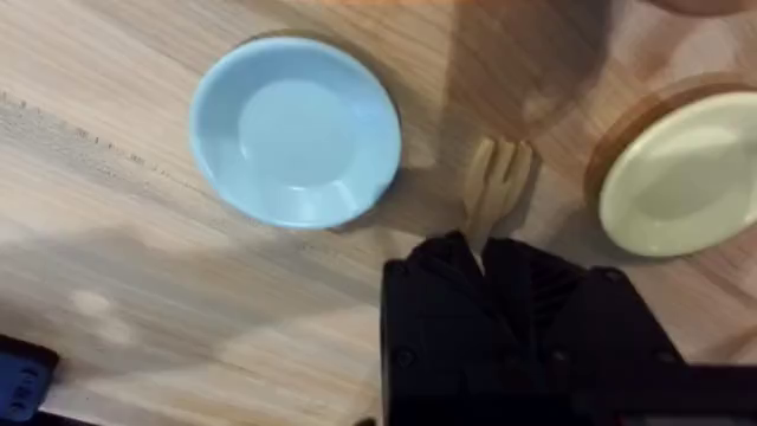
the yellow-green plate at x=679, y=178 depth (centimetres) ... 18.8
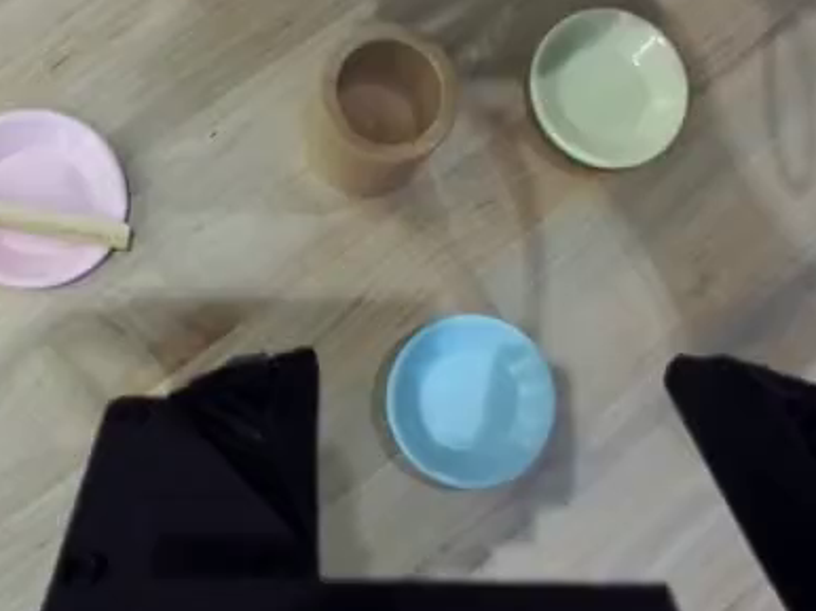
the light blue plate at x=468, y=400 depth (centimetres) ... 35.8
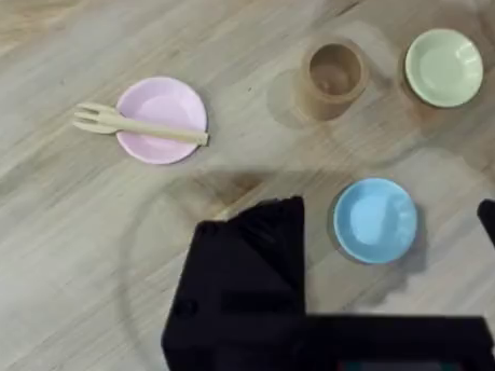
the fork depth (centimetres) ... 33.9
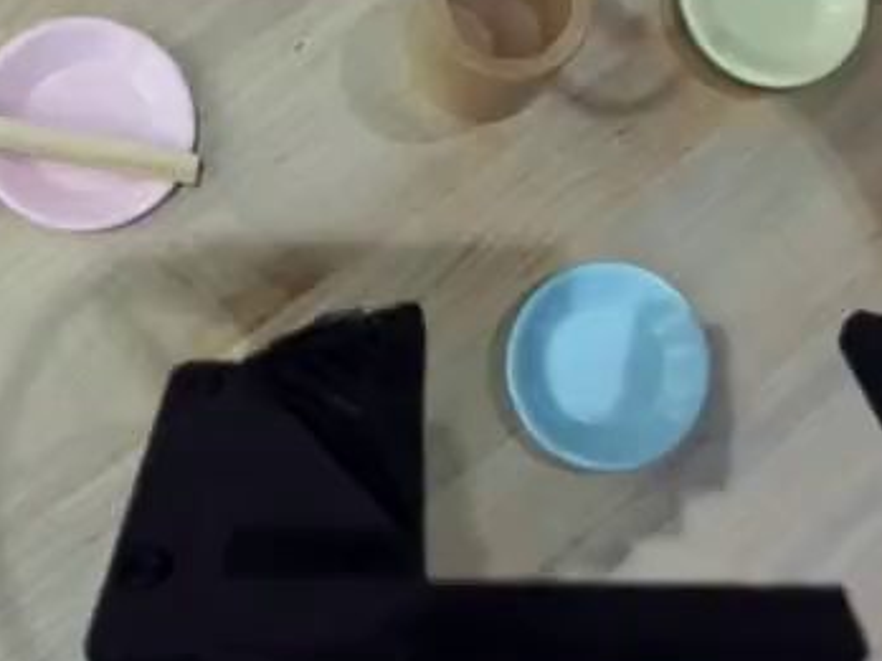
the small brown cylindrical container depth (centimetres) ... 35.9
